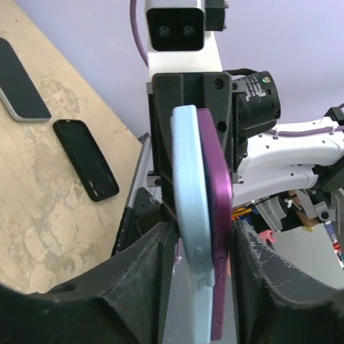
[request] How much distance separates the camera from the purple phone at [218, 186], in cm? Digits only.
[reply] 12.1
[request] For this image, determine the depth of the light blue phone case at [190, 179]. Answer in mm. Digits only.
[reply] 121
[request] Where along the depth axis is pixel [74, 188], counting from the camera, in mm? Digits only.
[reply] 510
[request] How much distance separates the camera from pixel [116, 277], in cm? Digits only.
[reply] 8.2
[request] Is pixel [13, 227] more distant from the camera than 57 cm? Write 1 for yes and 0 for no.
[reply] 0
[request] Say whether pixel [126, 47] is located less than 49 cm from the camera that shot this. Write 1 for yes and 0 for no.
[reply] 0
